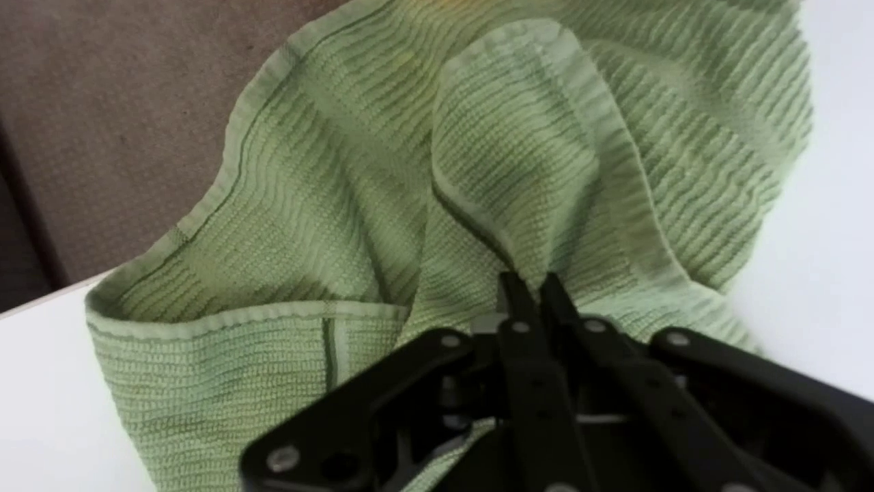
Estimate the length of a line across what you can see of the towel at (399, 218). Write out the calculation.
Real span ≈ 25.4 cm
Edges: (86, 299), (812, 112)
Span in pixels = √((812 − 86)² + (299 − 112)²) = 750 px
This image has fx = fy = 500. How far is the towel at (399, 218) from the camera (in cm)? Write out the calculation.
Depth = focal length × real span ÷ span in pixels = 500 × 25.4 ÷ 750 = 16.9 cm
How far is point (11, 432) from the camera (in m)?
0.223
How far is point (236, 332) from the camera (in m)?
0.174
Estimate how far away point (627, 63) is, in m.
0.171
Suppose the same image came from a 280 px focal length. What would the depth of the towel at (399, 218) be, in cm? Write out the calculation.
Depth = focal length × real span ÷ span in pixels = 280 × 25.4 ÷ 750 = 9.5 cm
